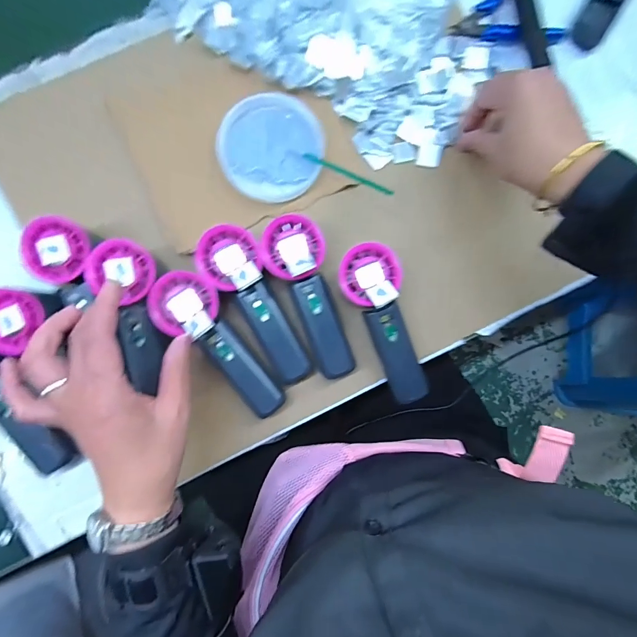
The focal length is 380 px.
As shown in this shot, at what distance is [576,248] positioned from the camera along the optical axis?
0.341 m

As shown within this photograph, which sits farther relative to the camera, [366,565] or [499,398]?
[499,398]

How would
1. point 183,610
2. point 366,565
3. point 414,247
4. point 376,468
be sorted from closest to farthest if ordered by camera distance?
point 366,565, point 183,610, point 376,468, point 414,247

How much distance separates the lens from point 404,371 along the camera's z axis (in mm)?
369

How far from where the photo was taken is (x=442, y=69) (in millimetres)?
424

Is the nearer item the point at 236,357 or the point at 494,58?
the point at 236,357

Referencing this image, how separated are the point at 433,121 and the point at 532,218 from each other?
0.156 meters

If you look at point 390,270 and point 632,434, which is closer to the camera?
point 390,270

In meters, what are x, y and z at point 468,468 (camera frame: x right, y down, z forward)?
(0.141, 0.142, 0.331)

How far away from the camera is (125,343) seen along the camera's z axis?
360 mm

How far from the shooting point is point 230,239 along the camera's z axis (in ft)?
1.191

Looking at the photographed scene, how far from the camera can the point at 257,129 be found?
40.9 centimetres

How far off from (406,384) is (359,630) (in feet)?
0.740

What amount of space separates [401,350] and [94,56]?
0.426 m

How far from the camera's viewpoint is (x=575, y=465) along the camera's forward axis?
1.053 meters

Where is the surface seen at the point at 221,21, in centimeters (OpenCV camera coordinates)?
(-9.3, -28.9, 42.6)

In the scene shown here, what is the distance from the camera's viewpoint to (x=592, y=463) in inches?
41.96

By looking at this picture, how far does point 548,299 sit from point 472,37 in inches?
11.28

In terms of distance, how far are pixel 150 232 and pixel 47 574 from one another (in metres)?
0.568

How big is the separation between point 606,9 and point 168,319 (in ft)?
1.844

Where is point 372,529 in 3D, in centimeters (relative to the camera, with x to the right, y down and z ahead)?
(3.4, 13.2, 22.0)

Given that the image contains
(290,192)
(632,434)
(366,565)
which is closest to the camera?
(366,565)

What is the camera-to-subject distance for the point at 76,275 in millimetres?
362
